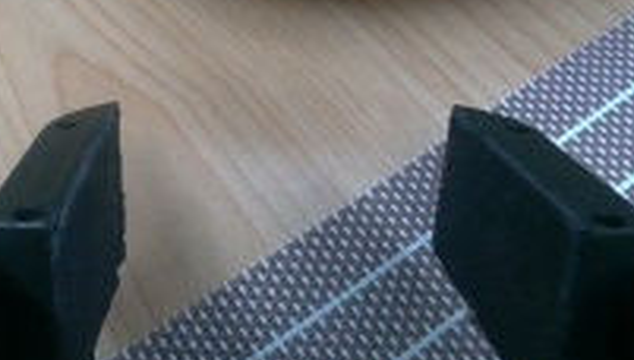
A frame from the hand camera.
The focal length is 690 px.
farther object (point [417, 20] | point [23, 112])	Point [417, 20]
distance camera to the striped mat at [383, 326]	4.5 inches
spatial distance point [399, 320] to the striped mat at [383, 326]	0.1 inches
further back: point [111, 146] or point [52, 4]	Point [52, 4]
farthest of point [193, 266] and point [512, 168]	Point [193, 266]
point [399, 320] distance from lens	4.5 inches
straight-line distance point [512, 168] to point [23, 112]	3.4 inches
